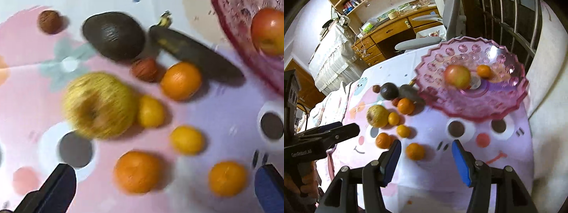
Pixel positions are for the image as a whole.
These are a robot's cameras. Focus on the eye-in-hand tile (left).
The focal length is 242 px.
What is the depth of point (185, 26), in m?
0.328
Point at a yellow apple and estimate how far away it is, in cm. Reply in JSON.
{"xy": [101, 105], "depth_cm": 21.5}
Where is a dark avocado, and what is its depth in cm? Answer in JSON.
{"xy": [114, 36], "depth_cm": 25.1}
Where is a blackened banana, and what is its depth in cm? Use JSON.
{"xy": [195, 56], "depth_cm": 25.9}
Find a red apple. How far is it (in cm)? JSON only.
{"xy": [274, 31], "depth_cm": 28.1}
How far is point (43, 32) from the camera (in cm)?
28.7
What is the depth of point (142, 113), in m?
0.251
